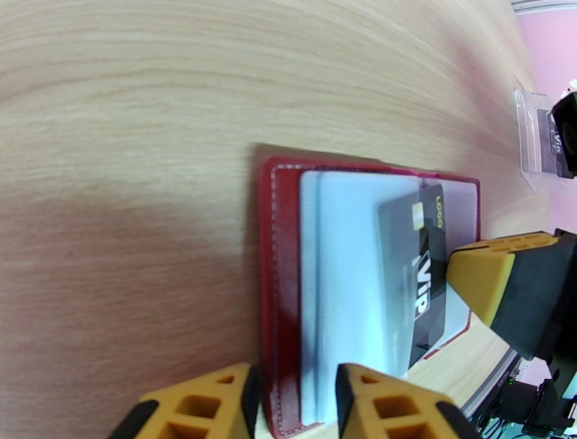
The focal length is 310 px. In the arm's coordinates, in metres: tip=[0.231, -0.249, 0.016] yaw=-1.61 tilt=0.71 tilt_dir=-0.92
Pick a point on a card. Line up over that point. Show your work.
Card: at (418, 289)
Where the gripper would land: (290, 368)
Error right in the image ≈ 0.065 m
Error up in the image ≈ 0.019 m
Image right, in the arm's axes = (cos(yaw), sin(yaw)) = (cos(-1.61), sin(-1.61)) = (-0.039, -0.999)
Image up, in the arm's axes = (-sin(yaw), cos(yaw)) = (0.999, -0.039)
Move = error right × image right + error up × image up = 0.065 × (-0.039, -0.999) + 0.019 × (0.999, -0.039) = (0.016, -0.066) m
Goal = tip + move = (0.231, -0.249) + (0.016, -0.066) = (0.247, -0.315) m
Length of the move = √(0.016² + (-0.066)²) = 0.068 m
Already lined up (within 0.02 m)? 0.068 ≥ 0.02, so no
